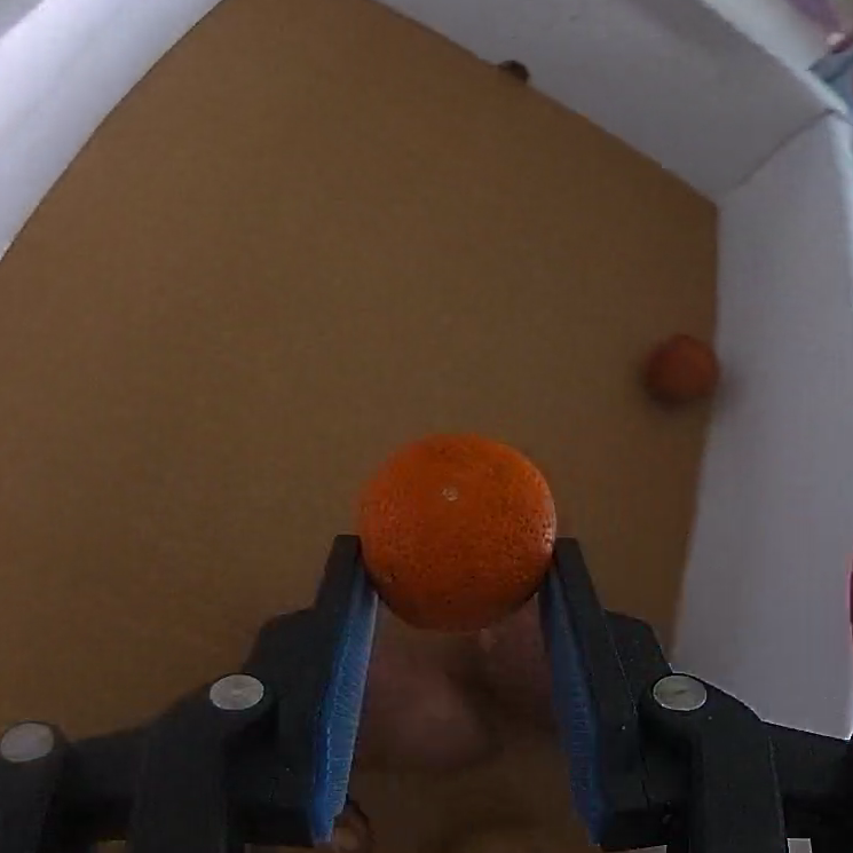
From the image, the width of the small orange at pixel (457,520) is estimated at 3.2 centimetres.
